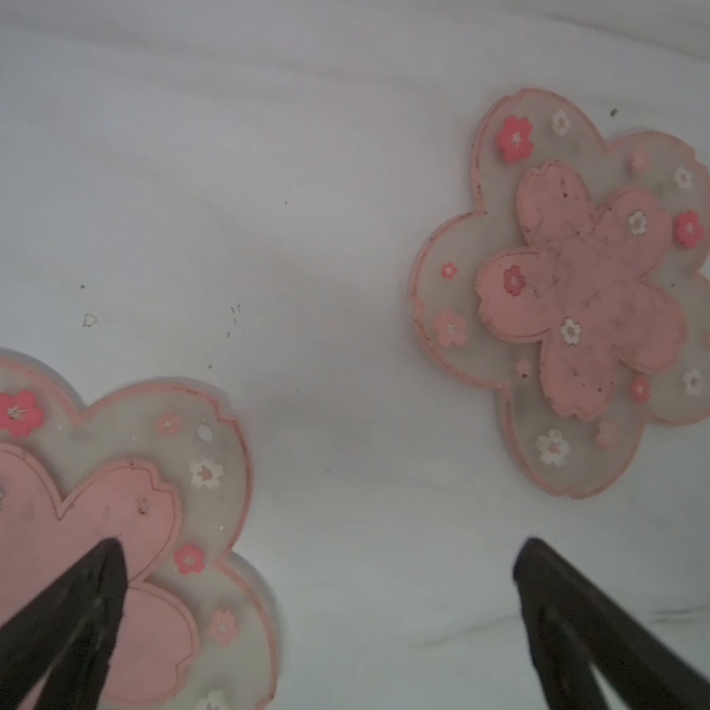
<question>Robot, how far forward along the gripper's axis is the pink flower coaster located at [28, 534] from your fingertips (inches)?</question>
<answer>1.1 inches.</answer>
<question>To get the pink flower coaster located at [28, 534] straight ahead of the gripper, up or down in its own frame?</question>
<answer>Down.</answer>
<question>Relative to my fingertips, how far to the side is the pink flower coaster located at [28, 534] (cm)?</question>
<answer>Left 9.3 centimetres.</answer>
